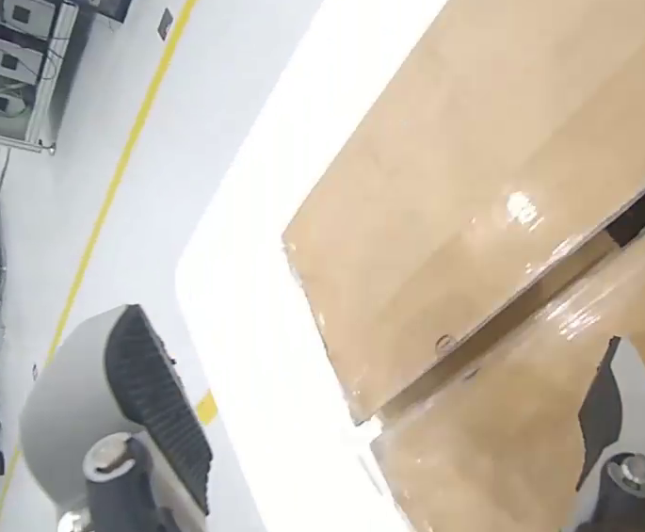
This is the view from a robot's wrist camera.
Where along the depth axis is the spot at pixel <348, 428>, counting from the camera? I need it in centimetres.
41.8 cm.

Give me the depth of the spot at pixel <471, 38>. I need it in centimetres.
17.4 cm.

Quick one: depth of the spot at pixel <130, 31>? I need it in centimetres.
254.3 cm.

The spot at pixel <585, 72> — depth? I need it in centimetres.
14.0 cm.

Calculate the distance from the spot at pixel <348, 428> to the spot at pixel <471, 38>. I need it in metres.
0.346 m.

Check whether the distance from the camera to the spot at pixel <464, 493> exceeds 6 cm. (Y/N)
Y.

